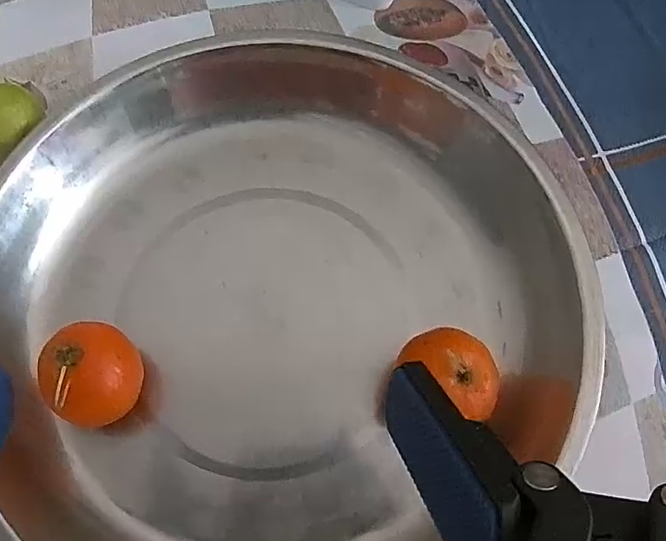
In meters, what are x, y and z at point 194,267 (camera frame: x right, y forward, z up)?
(-0.053, 0.201, 0.001)

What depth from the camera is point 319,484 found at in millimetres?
173

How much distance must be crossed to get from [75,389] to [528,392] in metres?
0.152

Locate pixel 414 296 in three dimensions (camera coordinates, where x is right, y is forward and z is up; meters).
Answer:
(0.031, 0.202, -0.010)

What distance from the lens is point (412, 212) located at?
21.4 centimetres

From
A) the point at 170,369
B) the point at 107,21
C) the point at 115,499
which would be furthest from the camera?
the point at 107,21

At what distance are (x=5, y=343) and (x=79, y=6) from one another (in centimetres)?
20.6

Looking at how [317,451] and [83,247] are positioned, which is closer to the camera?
[317,451]

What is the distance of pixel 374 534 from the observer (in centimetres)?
16.6

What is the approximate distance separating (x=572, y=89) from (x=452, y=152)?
10.0cm

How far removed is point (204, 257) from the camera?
0.203m

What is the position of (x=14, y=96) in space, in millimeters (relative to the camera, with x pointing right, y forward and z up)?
(-136, 192, 76)

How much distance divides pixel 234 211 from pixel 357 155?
5.7 cm

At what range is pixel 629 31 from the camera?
10.89 inches

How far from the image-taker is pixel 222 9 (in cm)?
25.8

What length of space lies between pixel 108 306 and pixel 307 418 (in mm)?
87

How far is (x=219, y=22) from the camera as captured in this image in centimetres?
25.4

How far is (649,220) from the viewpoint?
0.222m

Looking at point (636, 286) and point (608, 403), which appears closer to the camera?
point (608, 403)

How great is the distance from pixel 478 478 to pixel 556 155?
0.189m

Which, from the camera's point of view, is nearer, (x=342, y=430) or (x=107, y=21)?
(x=342, y=430)

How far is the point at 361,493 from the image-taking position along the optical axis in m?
0.172

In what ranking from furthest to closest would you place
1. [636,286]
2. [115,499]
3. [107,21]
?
[107,21] → [636,286] → [115,499]
